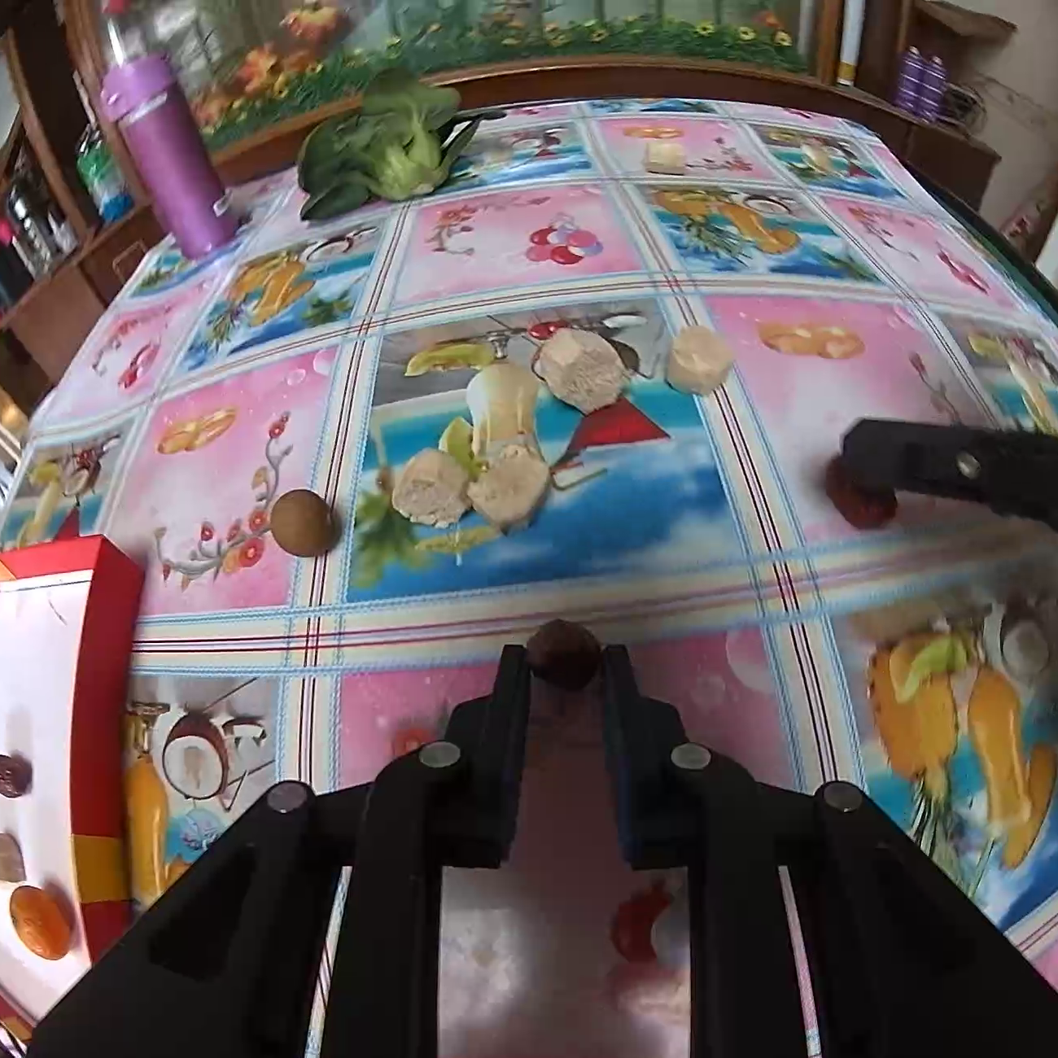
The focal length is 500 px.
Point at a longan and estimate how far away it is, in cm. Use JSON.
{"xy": [303, 523], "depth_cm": 14.1}
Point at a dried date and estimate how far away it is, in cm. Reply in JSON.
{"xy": [564, 653], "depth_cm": 11.8}
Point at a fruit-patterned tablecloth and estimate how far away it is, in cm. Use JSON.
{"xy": [810, 391], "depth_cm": 17.4}
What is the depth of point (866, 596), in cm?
13.4
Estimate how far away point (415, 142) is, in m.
0.250
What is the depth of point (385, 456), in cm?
17.2
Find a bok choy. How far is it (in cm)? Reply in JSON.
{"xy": [391, 147], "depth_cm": 24.4}
